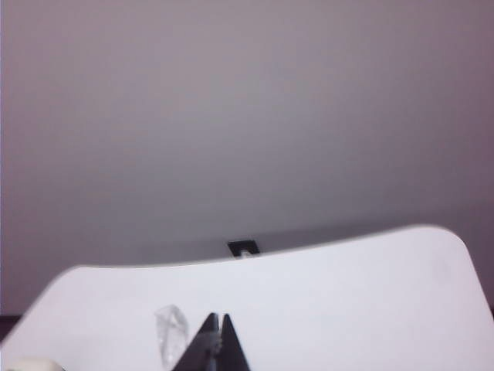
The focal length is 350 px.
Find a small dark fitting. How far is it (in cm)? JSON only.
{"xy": [244, 248], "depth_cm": 102.6}
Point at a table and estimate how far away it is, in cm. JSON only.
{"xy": [347, 294], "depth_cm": 45.1}
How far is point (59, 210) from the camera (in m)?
1.060
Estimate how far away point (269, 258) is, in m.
0.552
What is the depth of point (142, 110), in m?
0.793
